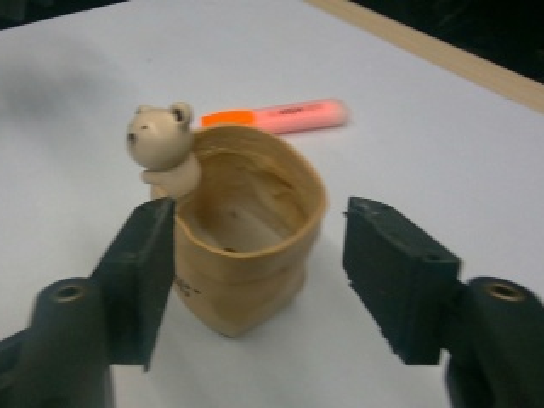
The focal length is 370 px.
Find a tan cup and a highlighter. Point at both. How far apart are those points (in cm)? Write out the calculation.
Tan cup: pixel (249, 216), depth ≈ 19.9 cm
Highlighter: pixel (317, 114), depth ≈ 29.3 cm
Offset across the image ≈ 9.8 cm
Depth offset = 29.3 - 19.9 = 9.4 cm
Total distance = √(offset across the image² + depth offset²) = √(9.8² + 9.4²) = 13.6 cm
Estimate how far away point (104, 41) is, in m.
0.400
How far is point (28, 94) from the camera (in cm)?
33.3
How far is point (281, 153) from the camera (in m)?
0.172
